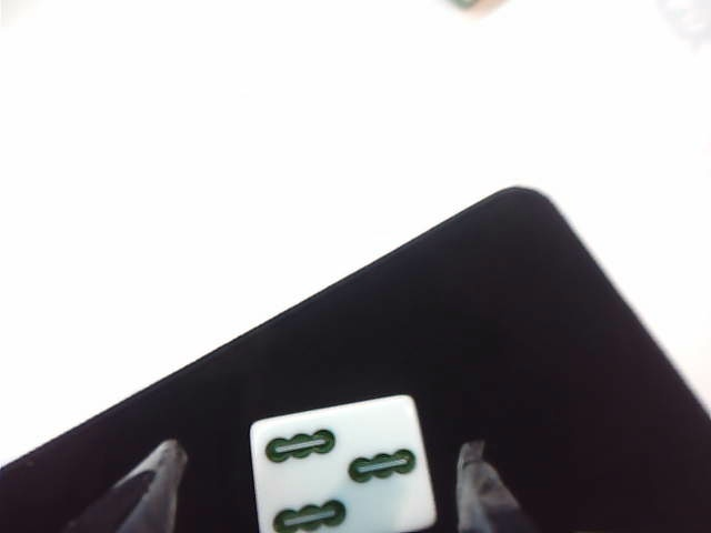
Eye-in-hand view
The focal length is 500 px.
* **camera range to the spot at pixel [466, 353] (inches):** 6.4
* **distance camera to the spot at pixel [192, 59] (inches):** 7.4
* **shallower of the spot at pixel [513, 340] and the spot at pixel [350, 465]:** spot at pixel [350, 465]
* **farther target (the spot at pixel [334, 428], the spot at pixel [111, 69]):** spot at pixel [111, 69]
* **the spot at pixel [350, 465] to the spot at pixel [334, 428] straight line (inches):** 0.4
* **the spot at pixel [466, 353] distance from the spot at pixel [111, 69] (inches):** 6.3
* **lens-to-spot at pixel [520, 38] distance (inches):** 8.2
